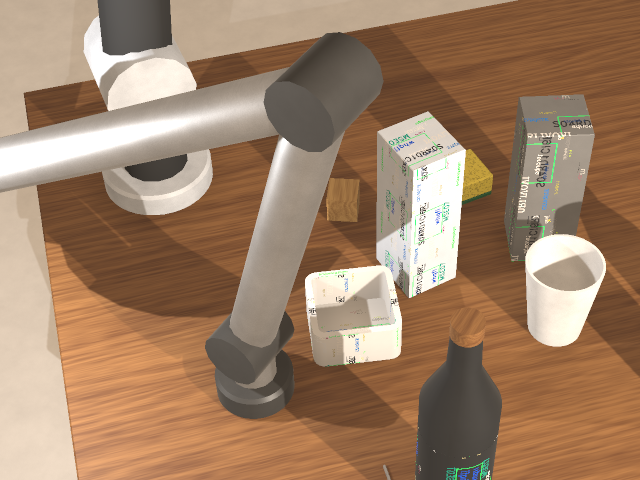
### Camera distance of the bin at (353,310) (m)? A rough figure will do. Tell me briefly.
The camera is 1.4 m from the bin at (353,310).

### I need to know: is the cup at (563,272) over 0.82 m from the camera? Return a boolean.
true

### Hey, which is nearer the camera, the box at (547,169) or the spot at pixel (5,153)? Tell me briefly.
The nearer one is the spot at pixel (5,153).

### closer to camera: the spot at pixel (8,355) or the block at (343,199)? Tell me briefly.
That's the block at (343,199).

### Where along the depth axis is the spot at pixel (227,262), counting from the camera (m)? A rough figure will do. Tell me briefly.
The camera is 1.4 m from the spot at pixel (227,262).

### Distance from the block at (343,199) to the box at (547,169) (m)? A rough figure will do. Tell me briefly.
~0.3 m

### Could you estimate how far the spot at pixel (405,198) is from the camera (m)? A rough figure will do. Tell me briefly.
Approximately 1.3 m.

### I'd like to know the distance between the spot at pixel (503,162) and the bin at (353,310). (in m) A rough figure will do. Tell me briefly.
Approximately 0.3 m.

